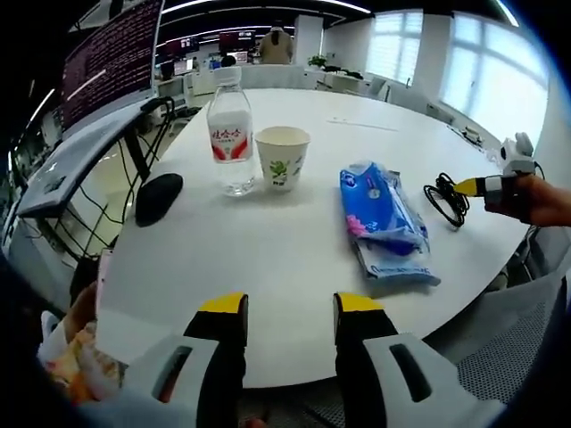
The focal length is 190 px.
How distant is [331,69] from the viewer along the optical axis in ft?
9.244

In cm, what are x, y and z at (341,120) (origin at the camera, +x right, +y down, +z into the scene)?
(16.2, -29.6, 54.0)

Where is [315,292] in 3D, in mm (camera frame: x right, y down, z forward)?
(25, 80, 176)

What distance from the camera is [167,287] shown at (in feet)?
0.532

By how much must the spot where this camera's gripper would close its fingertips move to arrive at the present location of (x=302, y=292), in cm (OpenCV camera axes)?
(1.4, 2.9, 5.1)

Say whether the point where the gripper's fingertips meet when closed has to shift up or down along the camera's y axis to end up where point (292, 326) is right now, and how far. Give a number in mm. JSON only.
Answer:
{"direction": "down", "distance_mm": 54}

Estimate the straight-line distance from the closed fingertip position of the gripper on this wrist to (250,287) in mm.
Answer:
69

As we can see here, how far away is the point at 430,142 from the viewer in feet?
1.834

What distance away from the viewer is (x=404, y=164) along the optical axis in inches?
15.01

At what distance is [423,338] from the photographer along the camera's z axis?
132 mm

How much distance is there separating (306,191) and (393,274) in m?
0.173

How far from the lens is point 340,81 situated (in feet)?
9.461

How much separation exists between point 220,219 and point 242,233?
3.8cm

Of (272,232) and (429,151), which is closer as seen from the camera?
(272,232)

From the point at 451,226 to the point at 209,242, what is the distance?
1.287 ft

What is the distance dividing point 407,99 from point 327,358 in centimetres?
195.0

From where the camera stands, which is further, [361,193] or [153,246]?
[361,193]

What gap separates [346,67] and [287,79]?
160.62 inches

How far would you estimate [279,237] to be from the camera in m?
0.221

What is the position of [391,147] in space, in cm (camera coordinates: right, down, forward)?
(27.4, -17.8, 44.0)

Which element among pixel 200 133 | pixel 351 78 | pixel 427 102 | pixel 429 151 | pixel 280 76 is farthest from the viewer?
pixel 351 78

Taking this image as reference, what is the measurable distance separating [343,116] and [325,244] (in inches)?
21.45

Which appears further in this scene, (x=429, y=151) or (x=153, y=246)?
(x=429, y=151)

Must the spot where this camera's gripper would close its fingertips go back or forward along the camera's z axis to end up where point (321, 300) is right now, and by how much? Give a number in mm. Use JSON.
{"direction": "forward", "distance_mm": 47}

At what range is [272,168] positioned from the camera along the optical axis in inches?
9.62

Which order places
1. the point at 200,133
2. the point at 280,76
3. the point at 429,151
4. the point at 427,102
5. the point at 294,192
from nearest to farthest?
the point at 294,192, the point at 200,133, the point at 429,151, the point at 280,76, the point at 427,102

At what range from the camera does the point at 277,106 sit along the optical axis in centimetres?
61.1
